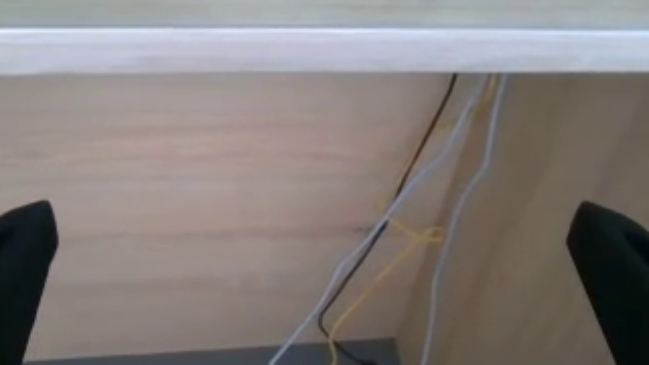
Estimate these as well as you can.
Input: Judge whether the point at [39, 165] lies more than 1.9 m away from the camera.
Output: no
